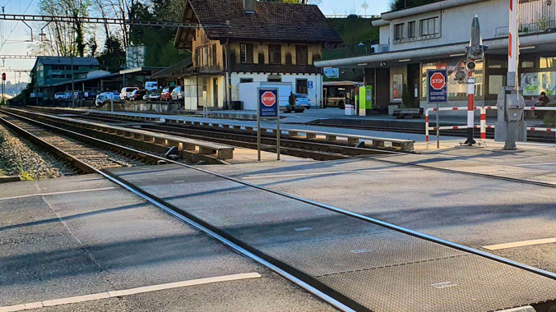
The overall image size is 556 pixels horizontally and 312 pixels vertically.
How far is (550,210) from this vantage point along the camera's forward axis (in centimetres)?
742

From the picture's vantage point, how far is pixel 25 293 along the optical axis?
5075 mm

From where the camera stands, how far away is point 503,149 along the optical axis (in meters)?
16.3

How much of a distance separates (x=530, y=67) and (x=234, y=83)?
3170cm

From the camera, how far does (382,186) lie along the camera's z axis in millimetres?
10067

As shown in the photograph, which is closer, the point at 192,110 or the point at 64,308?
the point at 64,308

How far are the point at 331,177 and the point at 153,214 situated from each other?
404cm

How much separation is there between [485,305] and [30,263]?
13.1ft

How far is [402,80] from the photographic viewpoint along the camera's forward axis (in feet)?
142

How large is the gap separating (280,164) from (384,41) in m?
35.5

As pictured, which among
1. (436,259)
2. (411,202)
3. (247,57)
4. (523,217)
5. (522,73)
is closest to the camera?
(436,259)

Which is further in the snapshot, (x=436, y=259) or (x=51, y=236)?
(x=51, y=236)

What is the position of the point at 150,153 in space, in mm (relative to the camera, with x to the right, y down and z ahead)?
(-4073, -115, 21076)

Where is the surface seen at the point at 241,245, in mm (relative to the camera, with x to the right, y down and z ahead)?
(-346, 874, 6368)

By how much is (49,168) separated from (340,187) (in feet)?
40.1

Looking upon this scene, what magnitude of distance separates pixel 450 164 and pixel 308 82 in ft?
165

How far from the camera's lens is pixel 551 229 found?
6.40m

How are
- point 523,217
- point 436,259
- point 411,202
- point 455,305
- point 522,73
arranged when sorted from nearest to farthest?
point 455,305 → point 436,259 → point 523,217 → point 411,202 → point 522,73

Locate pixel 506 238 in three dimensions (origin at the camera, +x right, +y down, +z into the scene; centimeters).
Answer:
(222, 81, 609)

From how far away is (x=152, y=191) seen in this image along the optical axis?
10.3 meters

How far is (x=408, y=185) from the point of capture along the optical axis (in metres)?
10.1

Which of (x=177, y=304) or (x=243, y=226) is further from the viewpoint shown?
(x=243, y=226)

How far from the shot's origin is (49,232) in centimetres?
737
